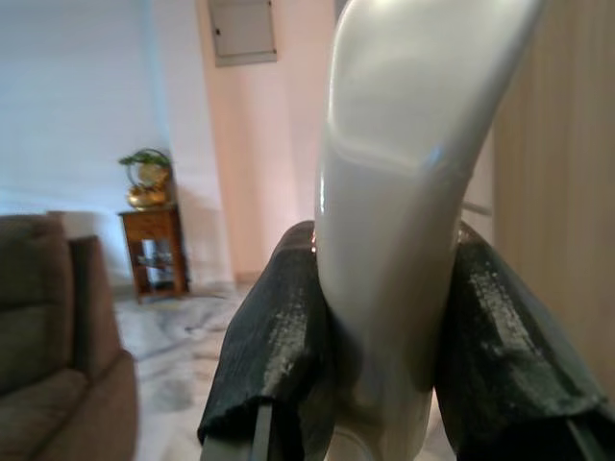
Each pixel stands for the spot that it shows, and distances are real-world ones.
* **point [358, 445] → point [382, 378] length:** 18 mm
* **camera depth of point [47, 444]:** 862 mm
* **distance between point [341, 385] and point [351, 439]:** 15 mm
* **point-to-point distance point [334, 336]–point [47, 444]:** 1092 mm
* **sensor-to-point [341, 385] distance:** 66 mm
